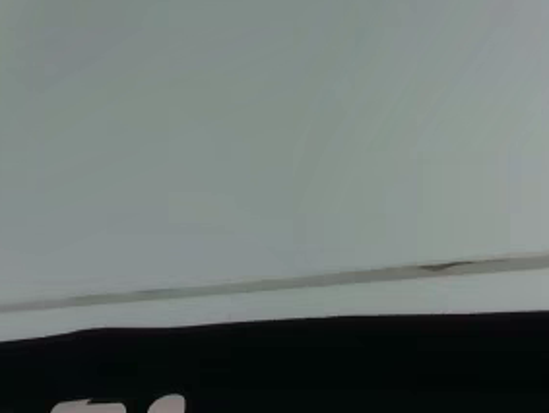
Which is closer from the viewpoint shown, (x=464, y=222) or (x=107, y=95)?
(x=464, y=222)

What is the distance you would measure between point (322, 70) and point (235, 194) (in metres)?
0.070

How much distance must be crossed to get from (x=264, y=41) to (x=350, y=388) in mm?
207

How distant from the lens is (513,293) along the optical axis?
0.366m

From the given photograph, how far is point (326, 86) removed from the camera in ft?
1.567

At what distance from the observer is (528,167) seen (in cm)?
40.0

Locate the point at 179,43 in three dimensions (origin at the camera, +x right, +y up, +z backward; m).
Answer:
(-0.045, 0.077, -0.551)

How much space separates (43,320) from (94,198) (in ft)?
0.209

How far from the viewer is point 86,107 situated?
1.795ft

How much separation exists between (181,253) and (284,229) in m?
0.043

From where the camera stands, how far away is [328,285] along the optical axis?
0.400 meters

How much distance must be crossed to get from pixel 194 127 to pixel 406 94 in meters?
0.095

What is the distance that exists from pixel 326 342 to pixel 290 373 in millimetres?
16

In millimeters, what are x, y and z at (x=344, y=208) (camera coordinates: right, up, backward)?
(25, -1, -424)

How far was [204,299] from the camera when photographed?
42.1 centimetres

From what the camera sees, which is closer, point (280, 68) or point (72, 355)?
point (72, 355)

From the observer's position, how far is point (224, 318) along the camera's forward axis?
0.410 meters

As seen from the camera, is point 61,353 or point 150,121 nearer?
point 61,353

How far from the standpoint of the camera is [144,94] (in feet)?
1.750

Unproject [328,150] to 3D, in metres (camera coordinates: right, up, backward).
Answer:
(0.021, 0.021, -0.450)

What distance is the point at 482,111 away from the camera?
0.428 metres
